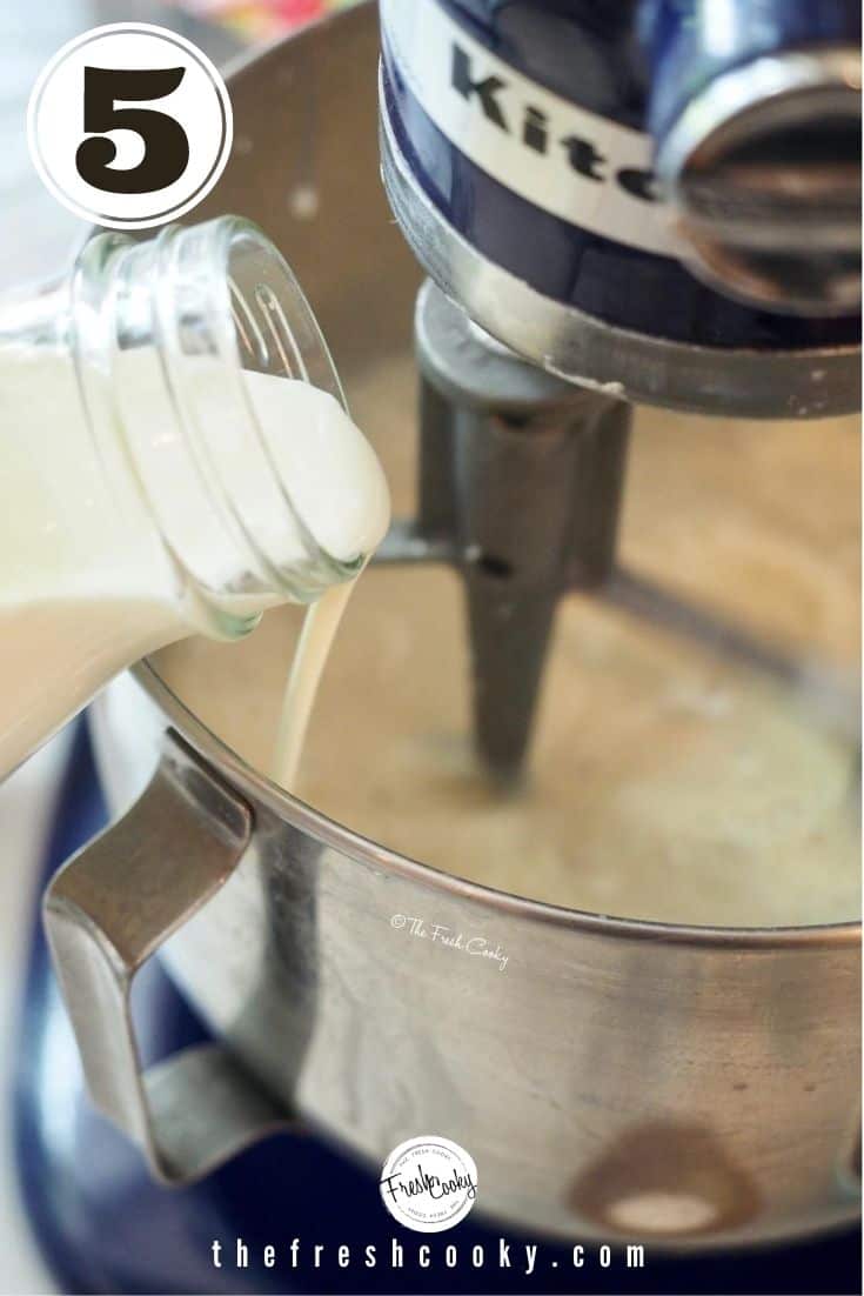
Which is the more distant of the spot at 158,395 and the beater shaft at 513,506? beater shaft at 513,506
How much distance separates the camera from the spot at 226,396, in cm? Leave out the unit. 44.4
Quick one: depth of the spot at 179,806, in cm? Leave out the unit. 46.5
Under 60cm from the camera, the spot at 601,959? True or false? True
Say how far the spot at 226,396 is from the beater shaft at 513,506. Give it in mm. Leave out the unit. 133
